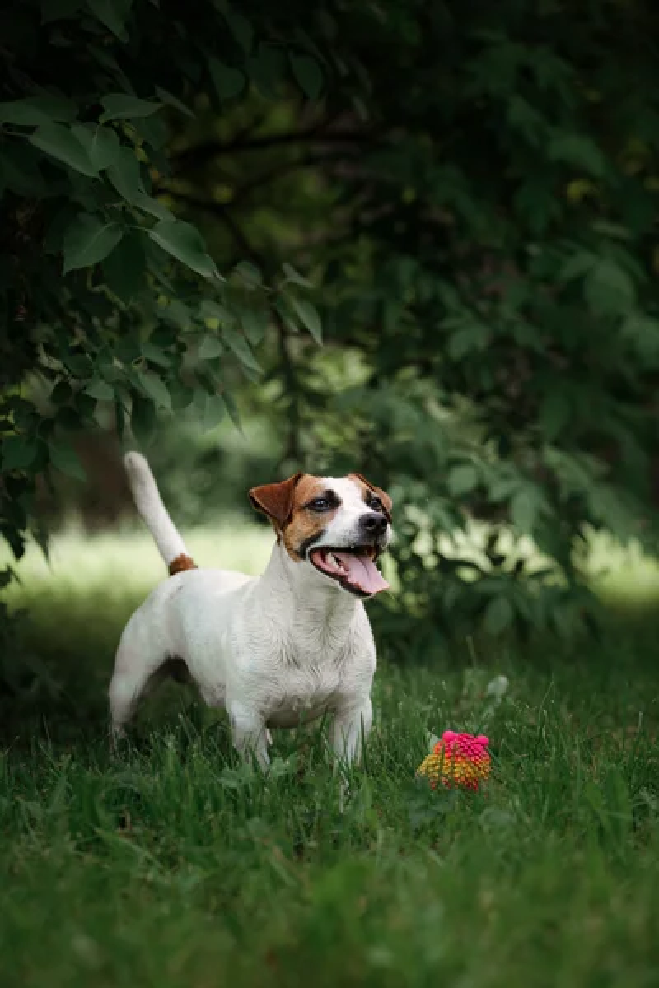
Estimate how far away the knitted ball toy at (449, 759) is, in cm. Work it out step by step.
Edges: (417, 770), (491, 770)
Real span: about 19.9 cm
Span in the image = 491 - 417 = 74 px
Focal length: about 1240 px
Depth = focal length * real span / span in the image = 1240 * 19.9 / 74 = 333.5 cm
